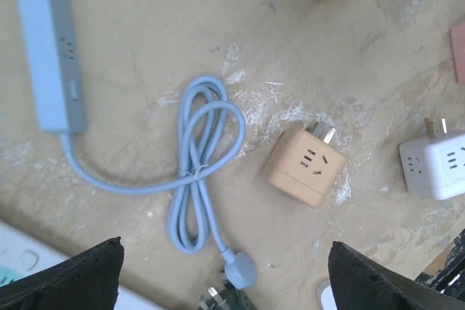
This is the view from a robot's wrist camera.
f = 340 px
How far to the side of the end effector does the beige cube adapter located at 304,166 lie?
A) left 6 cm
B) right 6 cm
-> B
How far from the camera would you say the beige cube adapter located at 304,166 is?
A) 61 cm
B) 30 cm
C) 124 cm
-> B
